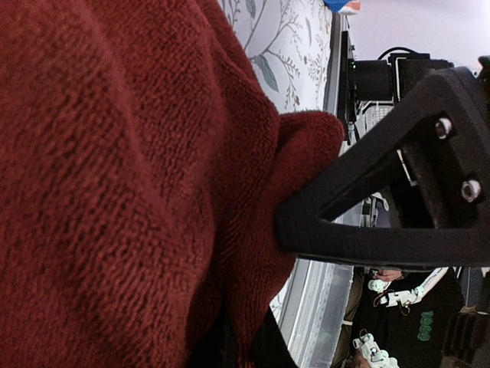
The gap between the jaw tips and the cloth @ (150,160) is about 0.07 meters.
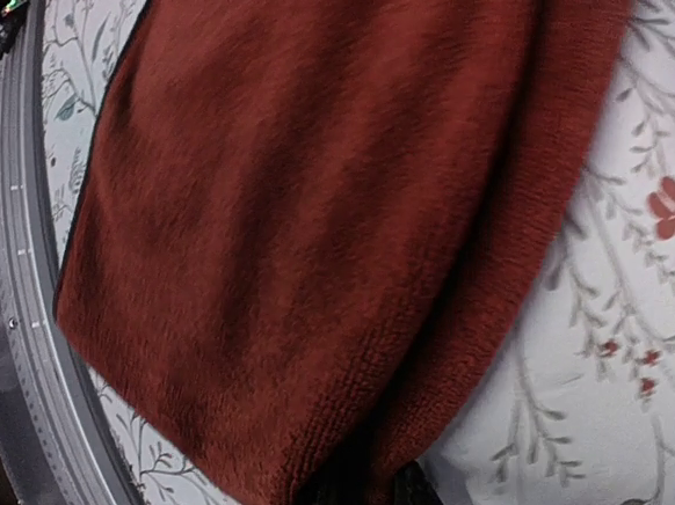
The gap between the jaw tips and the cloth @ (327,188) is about 0.07 meters.
